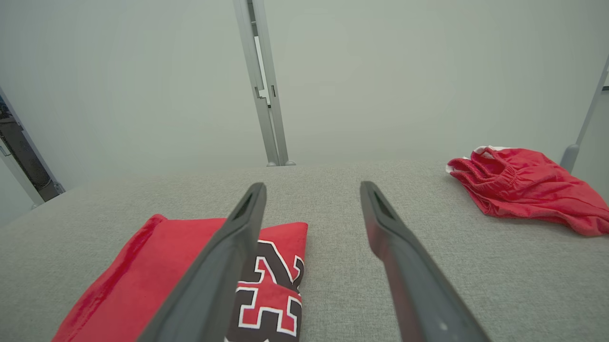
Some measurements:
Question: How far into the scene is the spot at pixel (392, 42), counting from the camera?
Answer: It's 65 centimetres away.

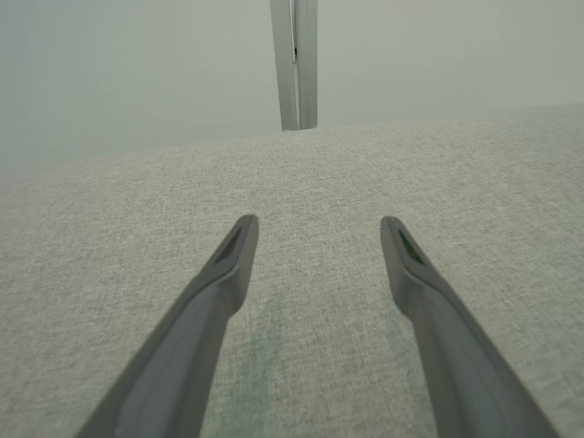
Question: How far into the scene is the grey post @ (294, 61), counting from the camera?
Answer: It's 53 centimetres away.

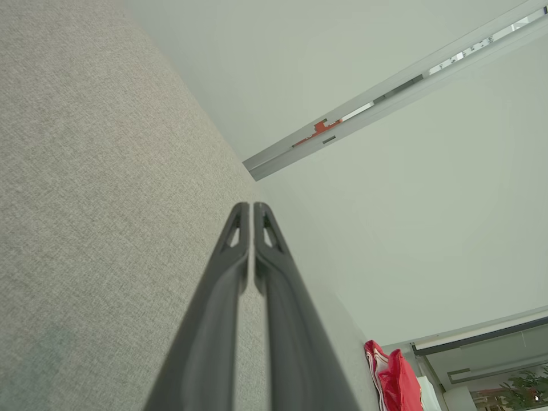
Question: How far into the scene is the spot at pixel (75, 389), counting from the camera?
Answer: It's 13 centimetres away.

